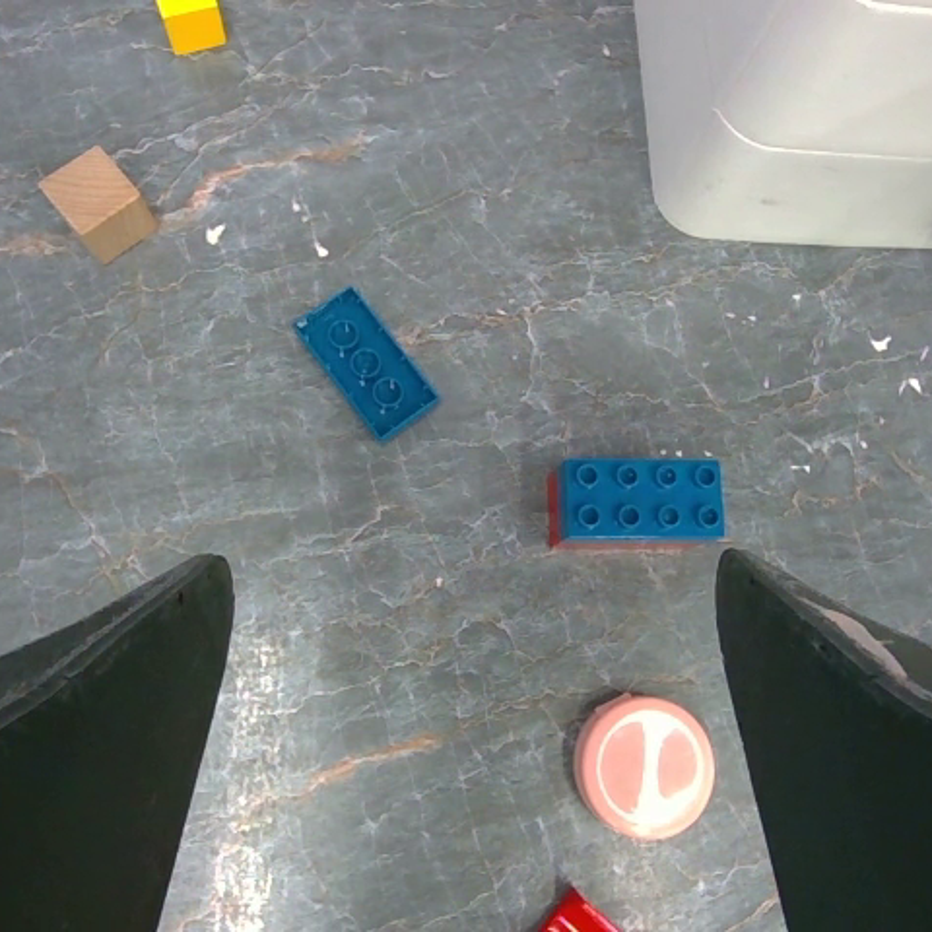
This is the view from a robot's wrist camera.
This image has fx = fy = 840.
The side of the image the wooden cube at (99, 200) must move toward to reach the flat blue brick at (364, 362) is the right.
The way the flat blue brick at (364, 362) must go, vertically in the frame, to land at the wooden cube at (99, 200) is up.
